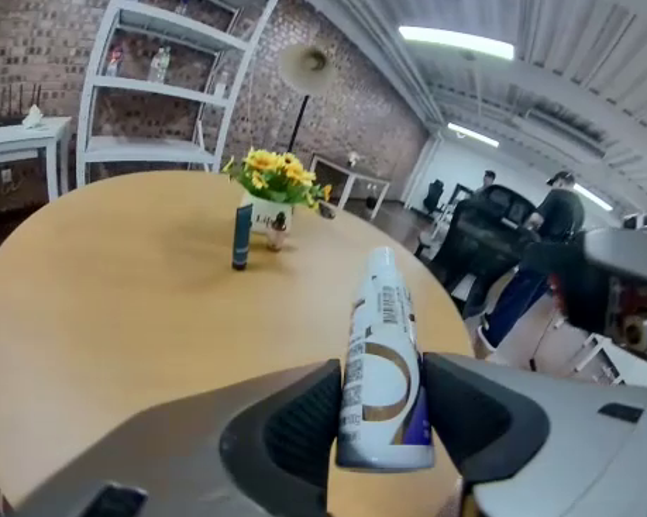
foreground pick, the bottle located at (382,366) vs pixel (478,64): bottle located at (382,366)
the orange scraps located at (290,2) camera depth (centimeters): not visible
measured depth of pixel (484,75) (centimeters): 201.9
lens-to-pixel (288,340) distance (centimeters): 28.6
